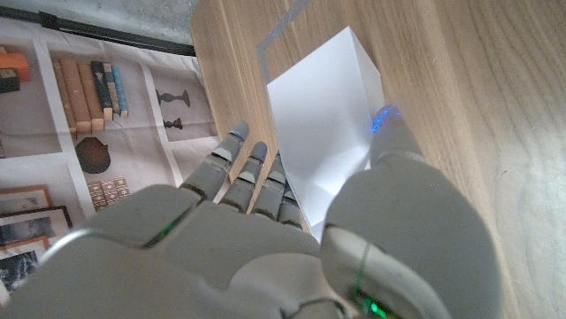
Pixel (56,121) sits 0.380 m from the camera.
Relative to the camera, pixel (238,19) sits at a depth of 0.421 m.
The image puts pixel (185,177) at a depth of 0.510 m.
